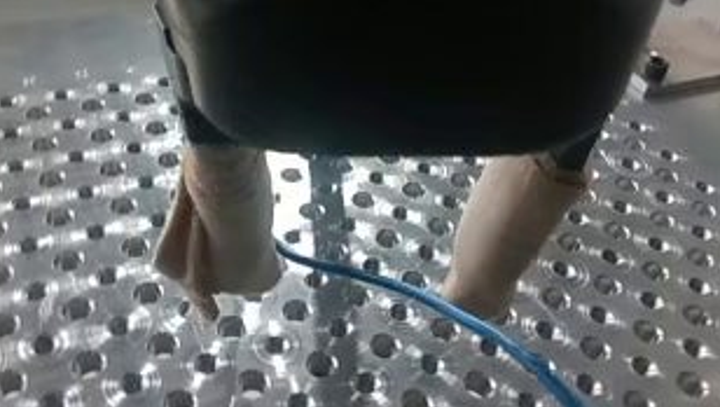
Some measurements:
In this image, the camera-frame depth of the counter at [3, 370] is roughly 18.4 cm.
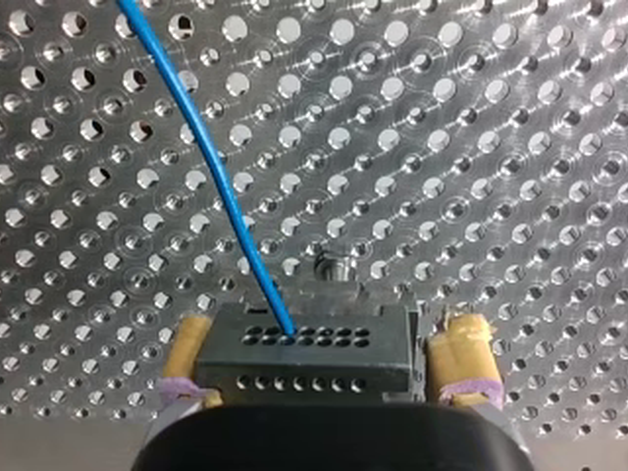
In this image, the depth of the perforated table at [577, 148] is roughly 23.7 cm.
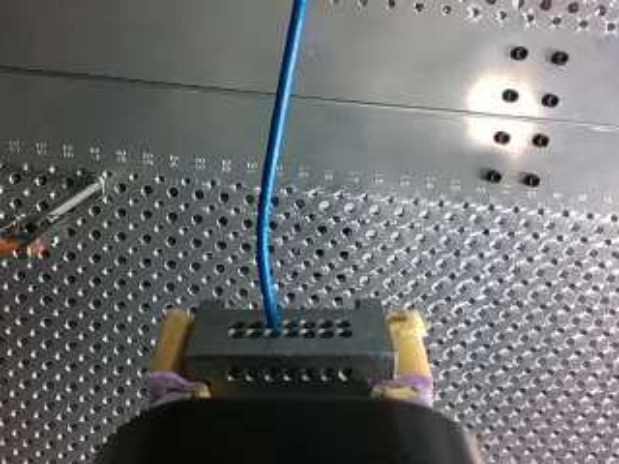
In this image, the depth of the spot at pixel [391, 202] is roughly 46.2 cm.
